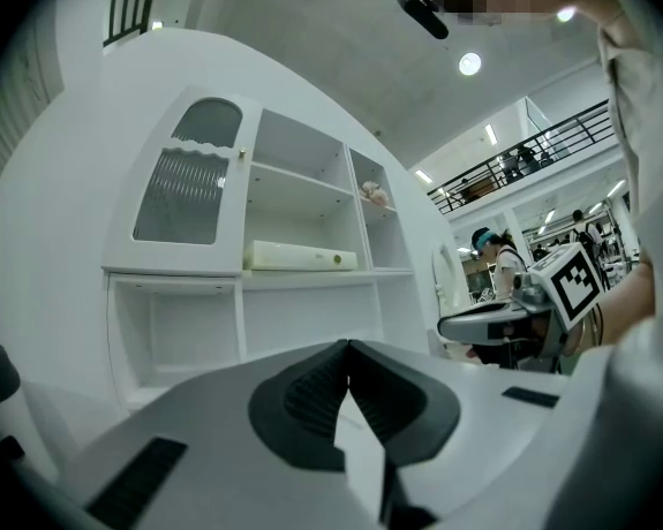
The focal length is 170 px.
Give me the range from the camera to the surface at [247, 183]. -> approximately 398 mm
the surface at [247, 242] vs the surface at [226, 207], which is further away -> the surface at [247, 242]
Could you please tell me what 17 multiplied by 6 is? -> 17 multiplied by 6 is 102.
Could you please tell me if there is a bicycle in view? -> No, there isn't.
Is the surface at [439, 165] nearer the camera than the point at [187, 188], or is it the reverse? -> the point at [187, 188]
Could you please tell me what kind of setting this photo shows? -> A large indoor space with a mezzanine
What's the distance from my viewpoint to the point at [300, 259]? -> approximately 422 mm
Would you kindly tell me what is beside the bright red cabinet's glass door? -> The cabinet is white; open shelves are beside the door.
